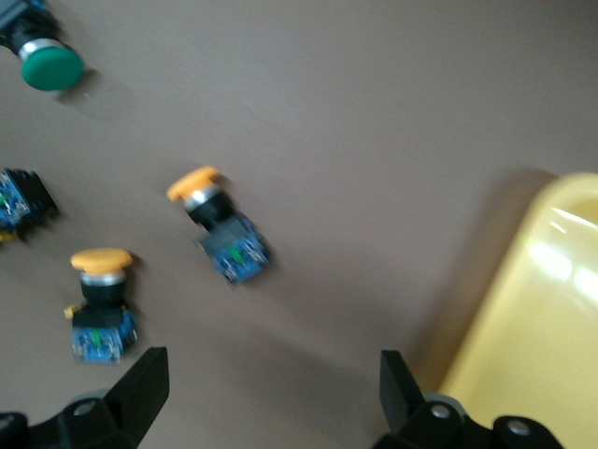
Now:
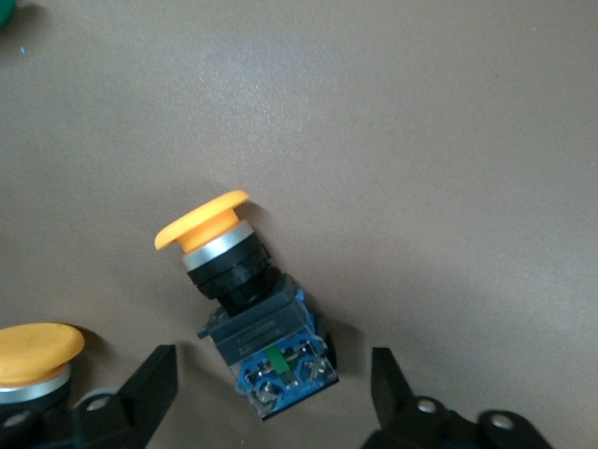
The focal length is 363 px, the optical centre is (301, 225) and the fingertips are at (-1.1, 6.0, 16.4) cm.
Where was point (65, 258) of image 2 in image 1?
[116, 212]
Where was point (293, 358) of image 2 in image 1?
[243, 252]
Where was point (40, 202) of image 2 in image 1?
[99, 181]
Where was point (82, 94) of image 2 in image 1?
[122, 119]
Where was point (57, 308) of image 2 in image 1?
[114, 241]
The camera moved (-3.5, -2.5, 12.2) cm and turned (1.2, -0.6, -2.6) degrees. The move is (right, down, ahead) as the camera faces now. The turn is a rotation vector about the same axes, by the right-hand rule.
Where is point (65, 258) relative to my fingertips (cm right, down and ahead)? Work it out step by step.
Match in image 1: (116, 212)
Lens distortion: small
Corrected for the turn = (116, 212) rotated by (-1.2, 0.6, 2.6) degrees = (122, 211)
Shift in x = 122 − 65 = 57 px
Pixels from centre = 122 − 301 = -179 px
Depth = (focal length × move right − pixels from centre × move ahead) / shift = (363 × (-3.5) − (-179) × 12.2) / 57 = (-1270.5 − (-2183.8)) / 57 = 913.3 / 57 = 16.0 cm
Right of the camera = (x − centre x) × depth / focal length = (65 − 301) × 16.0 / 363 = -10.4 cm
Down from the camera = (y − centre y) × depth / focal length = (258 − 225) × 16.0 / 363 = 1.5 cm
Offset = (right, down, depth) − fingertips = (-10.4, 1.5, 16.0) − (-1.1, 6.0, 16.4) = (-9.3, -4.5, -0.4) cm
Would closing now pinch that exact spot? no
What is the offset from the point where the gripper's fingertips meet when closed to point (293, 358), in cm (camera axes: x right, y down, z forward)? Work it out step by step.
Match in image 1: (243, 252)
Lens distortion: small
Corrected for the turn = (243, 252) rotated by (-1.2, 0.6, 2.6) degrees = (245, 257)
Shift in y = 257 − 358 = -101 px
Pixels from centre = 257 − 225 = 32 px
Depth = (focal length × move down − pixels from centre × move ahead) / shift = (363 × (-2.5) − 32 × 12.2) / (-101) = (-907.5 − 390.4) / (-101) = -1297.9 / (-101) = 12.9 cm
Right of the camera = (x − centre x) × depth / focal length = (293 − 301) × 12.9 / 363 = -0.3 cm
Down from the camera = (y − centre y) × depth / focal length = (358 − 225) × 12.9 / 363 = 4.7 cm
Offset = (right, down, depth) − fingertips = (-0.3, 4.7, 12.9) − (-1.1, 6.0, 16.4) = (0.8, -1.3, -3.5) cm
Would closing now pinch that exact spot? maybe
